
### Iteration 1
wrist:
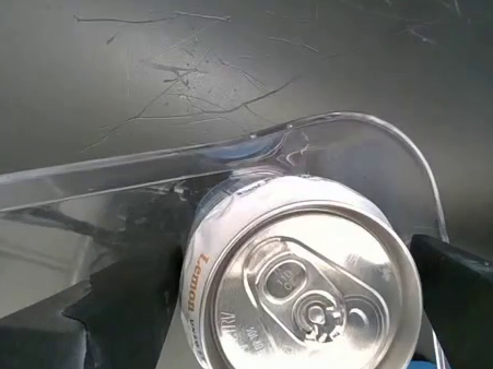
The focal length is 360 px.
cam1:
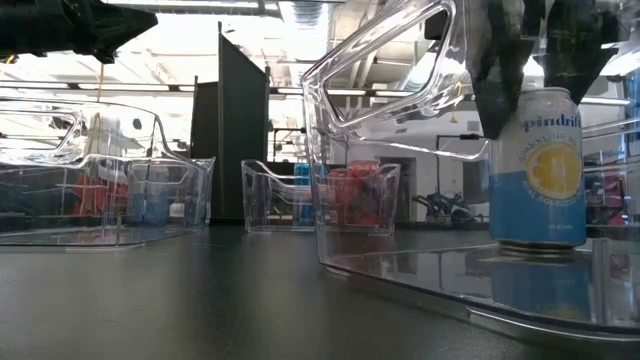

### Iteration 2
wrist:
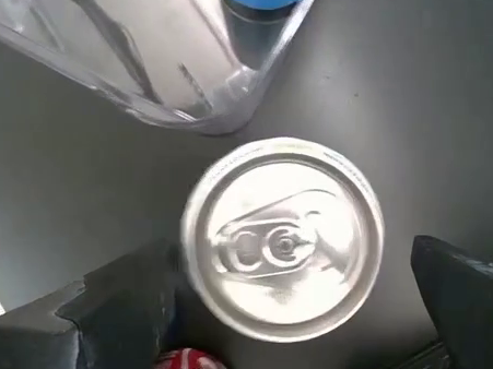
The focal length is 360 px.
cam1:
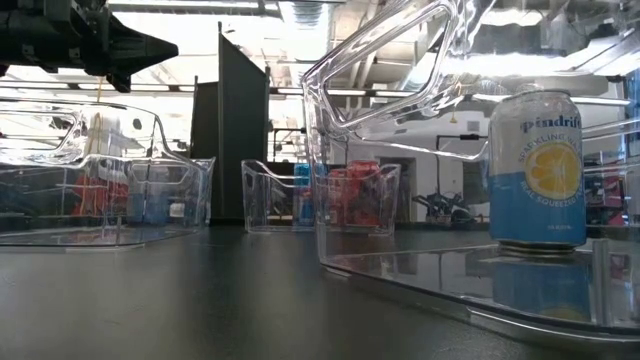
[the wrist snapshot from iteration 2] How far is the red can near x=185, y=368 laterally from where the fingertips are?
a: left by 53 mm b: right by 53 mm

a

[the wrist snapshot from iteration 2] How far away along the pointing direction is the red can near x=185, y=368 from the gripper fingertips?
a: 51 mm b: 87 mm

a

